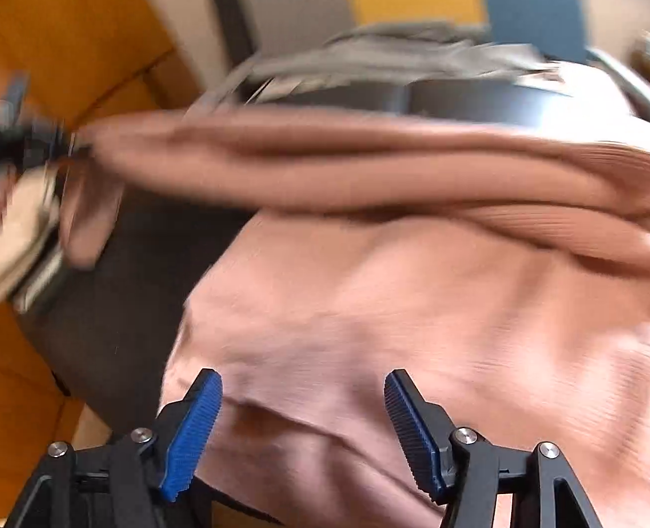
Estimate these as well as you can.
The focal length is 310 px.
Judge whether pixel [483, 229] lies more than 100 millimeters away from the camera.
=> Yes
camera to pixel [322, 286] distance pls
Use millimetres. Roughly is fine.
=> 210
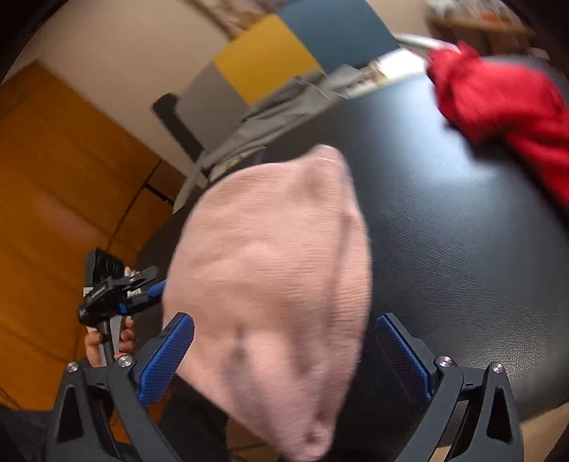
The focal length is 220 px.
Judge whether pixel [291, 154] lies more than 800 millimeters away from the camera.
=> No
camera to pixel [222, 156] distance pls
Use millimetres. Roughly is fine.
=> 928
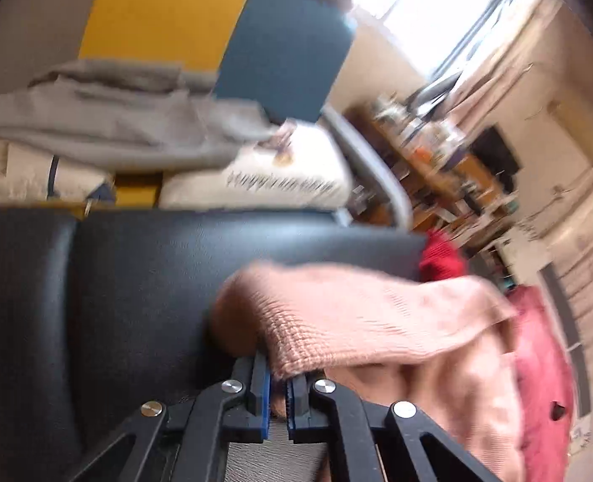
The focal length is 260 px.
Judge whether pixel [68, 315] lies more than 70 millimeters away from the camera.
=> Yes
camera to pixel [104, 409] distance pls
Use millimetres. Roughly is fine.
=> 112
